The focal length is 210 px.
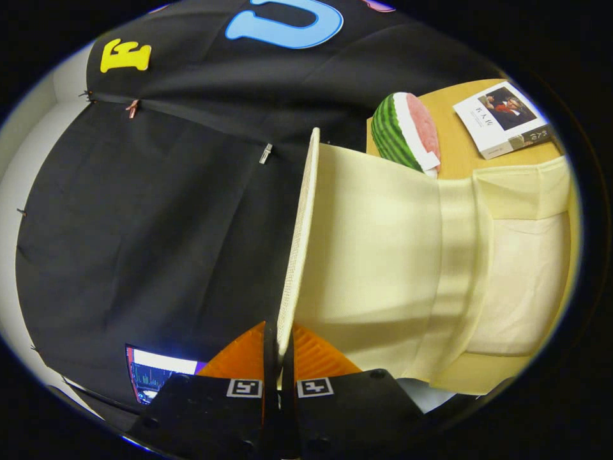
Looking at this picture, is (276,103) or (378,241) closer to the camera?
(378,241)

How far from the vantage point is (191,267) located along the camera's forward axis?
69.0 cm

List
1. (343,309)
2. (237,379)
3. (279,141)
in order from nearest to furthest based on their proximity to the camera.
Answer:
1. (237,379)
2. (343,309)
3. (279,141)

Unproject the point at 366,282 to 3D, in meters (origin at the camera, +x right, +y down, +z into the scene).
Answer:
(0.056, 0.054, 0.180)

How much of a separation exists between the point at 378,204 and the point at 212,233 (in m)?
0.70

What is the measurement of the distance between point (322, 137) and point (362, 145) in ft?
0.61

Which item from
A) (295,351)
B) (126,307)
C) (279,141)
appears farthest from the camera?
(279,141)

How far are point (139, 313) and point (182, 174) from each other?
2.201 ft

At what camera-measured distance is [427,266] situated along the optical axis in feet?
0.70

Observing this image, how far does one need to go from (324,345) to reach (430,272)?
0.18 meters

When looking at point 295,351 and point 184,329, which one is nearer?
point 295,351

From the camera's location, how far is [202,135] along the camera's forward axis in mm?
751

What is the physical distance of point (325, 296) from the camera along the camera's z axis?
0.544ft

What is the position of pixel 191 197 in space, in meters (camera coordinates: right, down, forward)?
(-0.441, -0.153, 0.719)

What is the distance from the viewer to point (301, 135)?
0.84 metres

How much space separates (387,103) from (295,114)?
455 millimetres

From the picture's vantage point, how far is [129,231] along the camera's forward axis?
583 millimetres

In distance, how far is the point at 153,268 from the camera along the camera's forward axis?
0.62 m

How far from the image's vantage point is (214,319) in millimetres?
702

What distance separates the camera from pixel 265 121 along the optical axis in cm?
77.5

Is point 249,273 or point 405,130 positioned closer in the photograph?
point 405,130

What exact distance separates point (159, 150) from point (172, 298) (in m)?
0.70

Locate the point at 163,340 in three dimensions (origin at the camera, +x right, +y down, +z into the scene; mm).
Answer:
(-558, 511, 582)
